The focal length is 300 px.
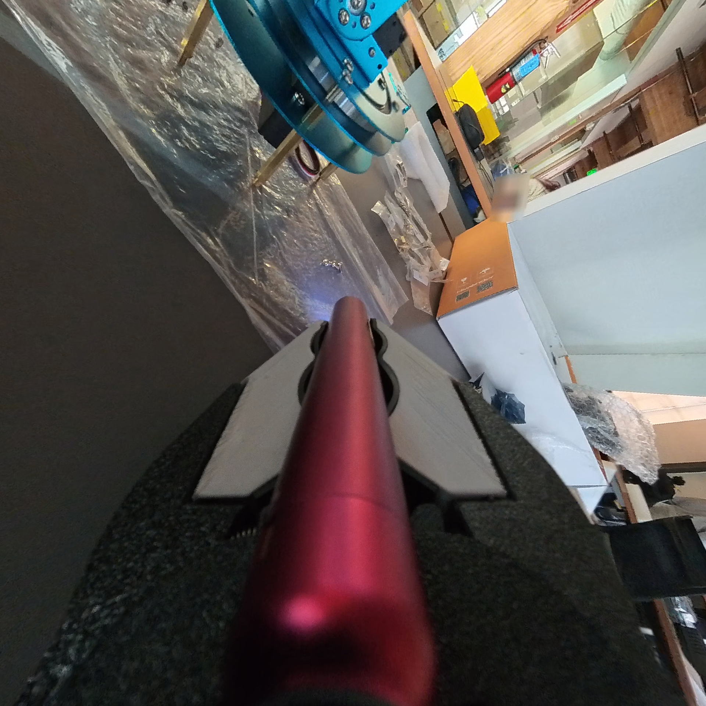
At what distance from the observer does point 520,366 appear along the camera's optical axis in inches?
13.26

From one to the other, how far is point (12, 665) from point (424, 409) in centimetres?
11.6

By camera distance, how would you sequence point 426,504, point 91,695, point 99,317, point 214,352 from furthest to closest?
point 214,352 → point 99,317 → point 426,504 → point 91,695

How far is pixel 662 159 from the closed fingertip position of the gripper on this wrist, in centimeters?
39.5

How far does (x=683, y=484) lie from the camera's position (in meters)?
4.568

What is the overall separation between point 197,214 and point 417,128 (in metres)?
0.487

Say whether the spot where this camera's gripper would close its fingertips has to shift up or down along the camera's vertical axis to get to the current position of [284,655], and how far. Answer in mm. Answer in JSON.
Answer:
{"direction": "down", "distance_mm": 56}

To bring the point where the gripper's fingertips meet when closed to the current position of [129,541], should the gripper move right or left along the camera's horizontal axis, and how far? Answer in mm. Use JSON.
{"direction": "left", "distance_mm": 41}

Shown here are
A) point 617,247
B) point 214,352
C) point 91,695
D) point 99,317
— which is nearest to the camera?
point 91,695

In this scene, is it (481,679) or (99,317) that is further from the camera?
(99,317)

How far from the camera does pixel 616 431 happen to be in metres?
0.403

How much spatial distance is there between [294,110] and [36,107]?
9.8 cm

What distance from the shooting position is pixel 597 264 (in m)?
0.456

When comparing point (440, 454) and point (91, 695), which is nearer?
point (91, 695)

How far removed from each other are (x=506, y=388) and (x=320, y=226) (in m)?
0.290

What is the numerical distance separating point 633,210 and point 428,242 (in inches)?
10.17

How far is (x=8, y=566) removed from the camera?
7.3 cm

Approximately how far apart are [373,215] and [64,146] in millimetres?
233

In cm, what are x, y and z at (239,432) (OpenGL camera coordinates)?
(-3.0, -2.1, -7.7)

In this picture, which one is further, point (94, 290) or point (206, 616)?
point (94, 290)

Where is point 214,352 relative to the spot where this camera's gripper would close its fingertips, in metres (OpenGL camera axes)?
(-0.059, -0.015, 0.023)

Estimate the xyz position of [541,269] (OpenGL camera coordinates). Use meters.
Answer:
(0.329, 0.146, -0.517)

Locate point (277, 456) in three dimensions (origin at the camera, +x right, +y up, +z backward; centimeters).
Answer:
(-1.8, -2.5, -7.1)

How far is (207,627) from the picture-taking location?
4.2 centimetres

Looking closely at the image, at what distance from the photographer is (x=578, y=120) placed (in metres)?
4.983

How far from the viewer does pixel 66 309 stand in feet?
0.315

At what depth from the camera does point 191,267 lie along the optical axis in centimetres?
13.3
